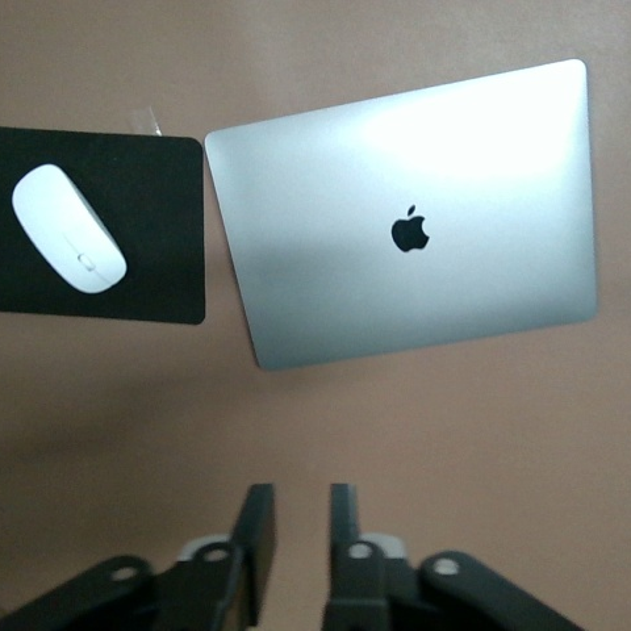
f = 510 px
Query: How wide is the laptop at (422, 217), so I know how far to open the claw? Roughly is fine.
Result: About 21 centimetres.
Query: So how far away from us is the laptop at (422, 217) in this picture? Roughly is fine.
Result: It's about 43 centimetres away.
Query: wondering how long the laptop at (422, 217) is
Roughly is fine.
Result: I'd put the laptop at (422, 217) at 31 centimetres.
